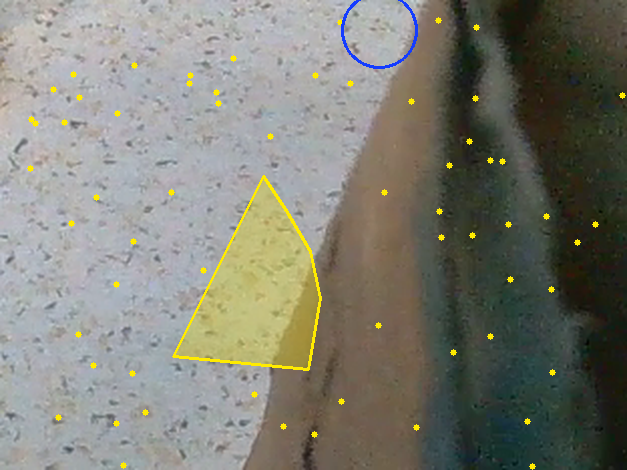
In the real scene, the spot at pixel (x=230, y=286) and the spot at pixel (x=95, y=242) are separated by 1.5in, point to point.
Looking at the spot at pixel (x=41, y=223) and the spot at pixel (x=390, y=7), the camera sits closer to the spot at pixel (x=41, y=223).
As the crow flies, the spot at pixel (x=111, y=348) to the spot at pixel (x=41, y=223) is 1.7in.
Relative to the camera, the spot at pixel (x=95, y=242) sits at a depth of 8.4in.
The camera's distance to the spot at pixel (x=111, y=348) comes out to 7.7in.
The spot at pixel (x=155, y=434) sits 7.3in from the camera.
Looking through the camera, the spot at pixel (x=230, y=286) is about 8.5in away.
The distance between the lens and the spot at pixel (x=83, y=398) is 7.3in.
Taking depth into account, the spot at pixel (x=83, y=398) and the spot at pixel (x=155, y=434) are 0.8in apart.
